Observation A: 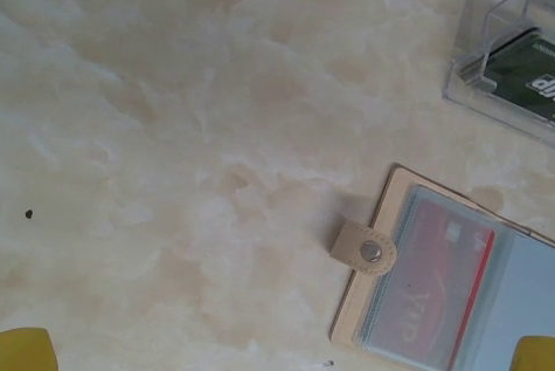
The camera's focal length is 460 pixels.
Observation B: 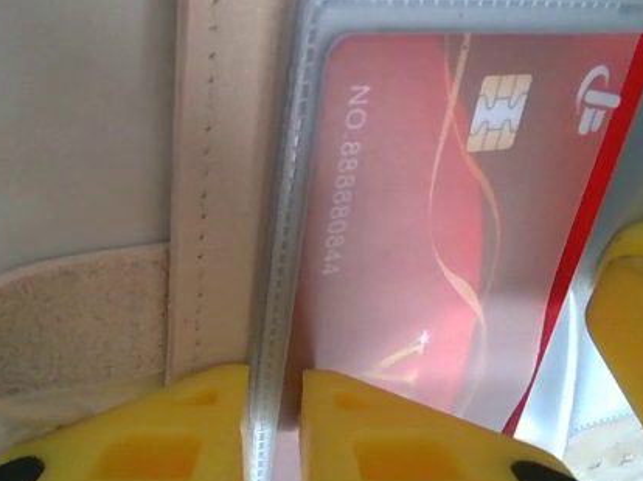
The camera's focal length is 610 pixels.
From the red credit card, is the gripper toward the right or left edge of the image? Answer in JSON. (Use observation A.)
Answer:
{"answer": "left"}
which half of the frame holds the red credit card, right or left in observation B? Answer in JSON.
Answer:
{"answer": "right"}
